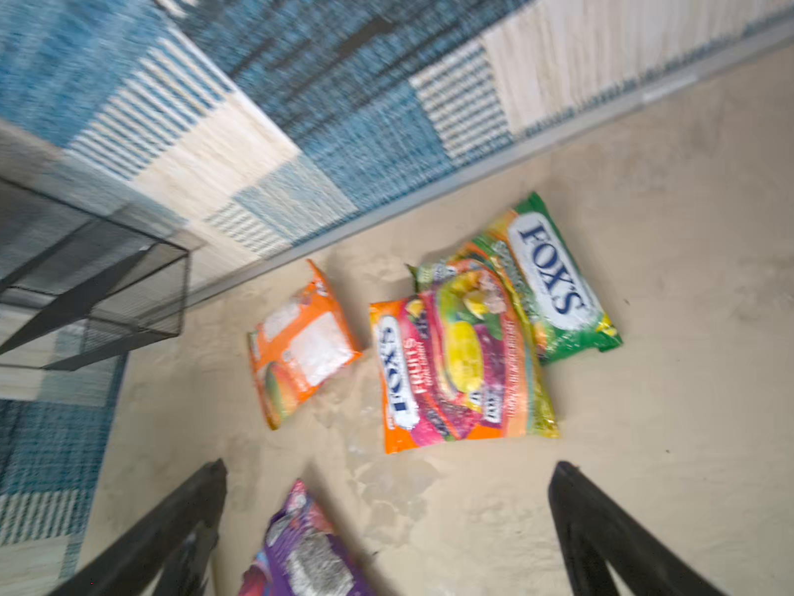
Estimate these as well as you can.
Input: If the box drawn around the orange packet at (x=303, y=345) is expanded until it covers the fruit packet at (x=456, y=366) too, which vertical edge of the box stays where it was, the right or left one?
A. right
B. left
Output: B.
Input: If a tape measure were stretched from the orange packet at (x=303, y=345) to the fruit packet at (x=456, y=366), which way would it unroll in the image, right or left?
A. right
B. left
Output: A.
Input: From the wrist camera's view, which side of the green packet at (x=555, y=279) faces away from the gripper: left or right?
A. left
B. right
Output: B.
